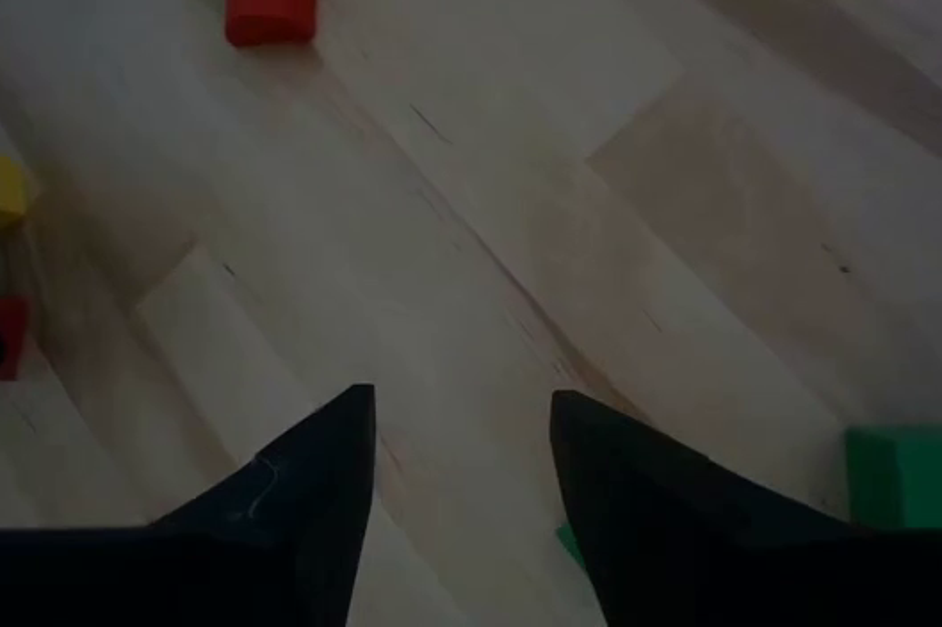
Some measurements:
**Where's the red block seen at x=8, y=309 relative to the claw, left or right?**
left

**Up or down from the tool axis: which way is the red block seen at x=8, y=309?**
down

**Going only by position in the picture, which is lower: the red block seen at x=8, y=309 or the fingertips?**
the fingertips

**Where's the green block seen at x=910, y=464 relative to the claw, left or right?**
right

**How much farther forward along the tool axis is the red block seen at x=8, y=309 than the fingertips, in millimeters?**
155 mm

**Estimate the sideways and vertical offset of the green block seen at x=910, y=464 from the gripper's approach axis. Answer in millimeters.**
right: 120 mm and down: 36 mm

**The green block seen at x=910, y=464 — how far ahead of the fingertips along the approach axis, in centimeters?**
3.3 cm

